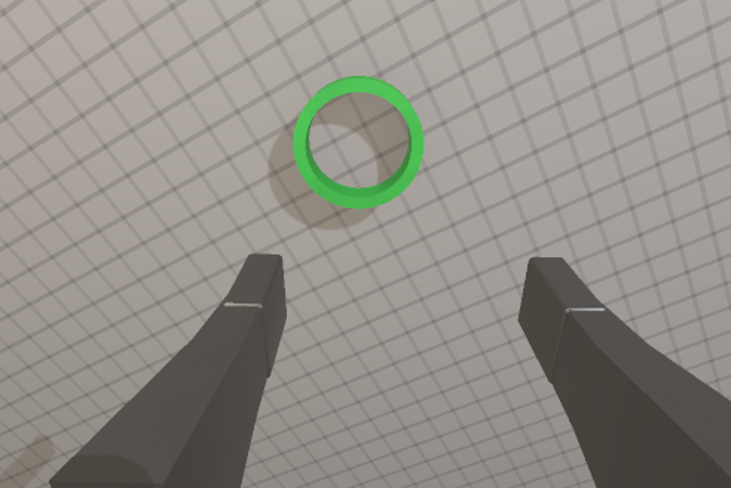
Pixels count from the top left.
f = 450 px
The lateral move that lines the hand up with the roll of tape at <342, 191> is 1.1 inches left.
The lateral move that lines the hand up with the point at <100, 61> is 8.0 inches left.
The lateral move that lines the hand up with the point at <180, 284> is 6.8 inches left.
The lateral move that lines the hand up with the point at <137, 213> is 7.8 inches left.
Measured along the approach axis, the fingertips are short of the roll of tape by 8.7 inches.
